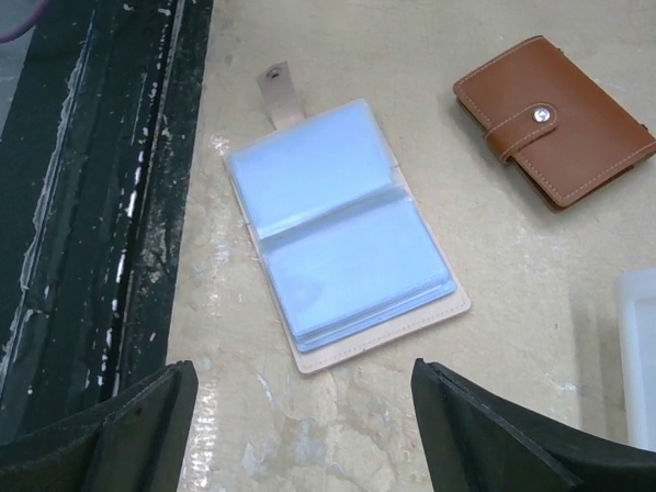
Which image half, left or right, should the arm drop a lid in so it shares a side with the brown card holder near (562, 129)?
right
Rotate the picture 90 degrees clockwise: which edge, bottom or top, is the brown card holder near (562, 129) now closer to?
bottom
